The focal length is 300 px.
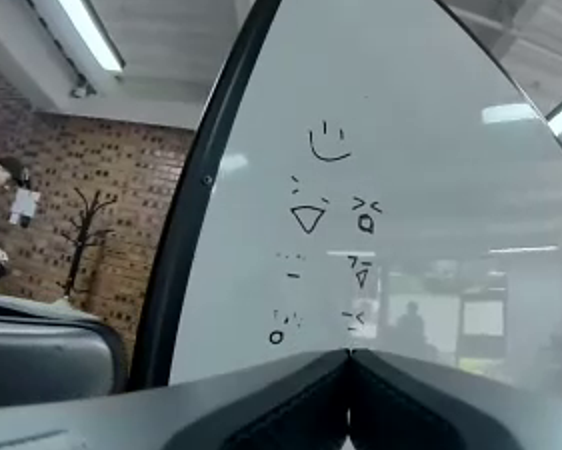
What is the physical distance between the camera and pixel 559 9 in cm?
88.4

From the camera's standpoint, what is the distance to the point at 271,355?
0.597ft

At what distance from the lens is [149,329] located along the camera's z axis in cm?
16.7

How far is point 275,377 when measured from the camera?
93mm

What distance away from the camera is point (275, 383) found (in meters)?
0.089

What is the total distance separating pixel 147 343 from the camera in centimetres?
16.6
